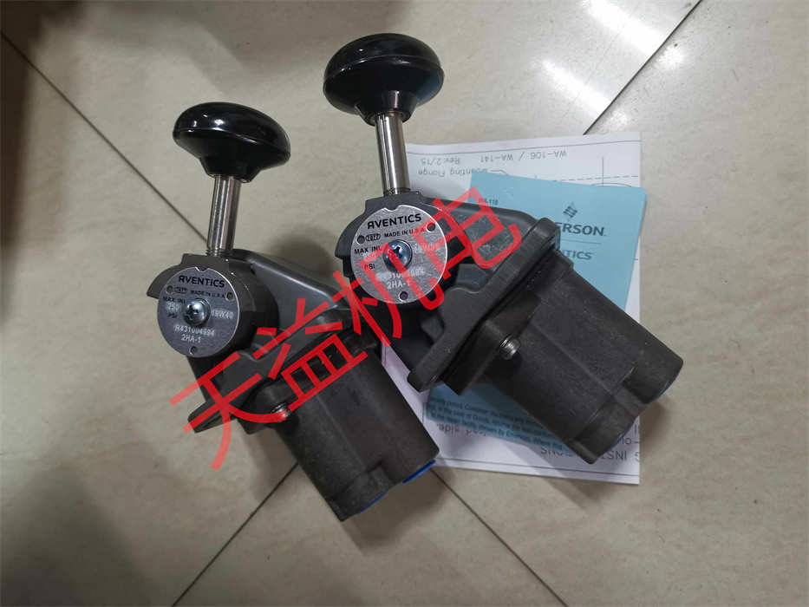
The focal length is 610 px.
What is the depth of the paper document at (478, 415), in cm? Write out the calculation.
Opposite edges: (513, 139), (510, 473)
True size ≈ 21.3 cm
Size in the image = √((513 - 510)² + (473 - 139)²) = 334 px
Depth = focal length · true size / size in the image = 610 · 21.3 / 334 = 38.9 cm
